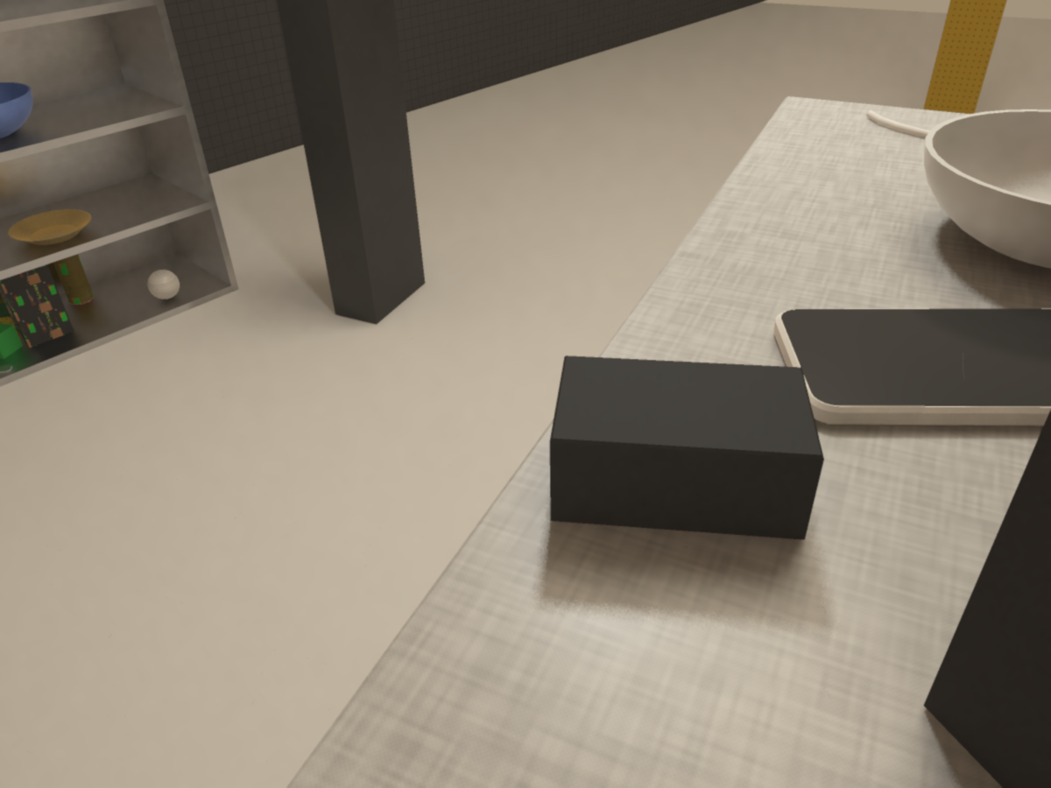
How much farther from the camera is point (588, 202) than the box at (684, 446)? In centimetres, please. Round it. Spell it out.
two hundred nine centimetres
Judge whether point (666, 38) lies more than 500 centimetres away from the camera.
no
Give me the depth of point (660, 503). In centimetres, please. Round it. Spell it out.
twenty-four centimetres
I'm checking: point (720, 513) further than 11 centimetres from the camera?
yes
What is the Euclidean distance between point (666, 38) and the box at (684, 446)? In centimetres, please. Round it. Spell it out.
four hundred three centimetres
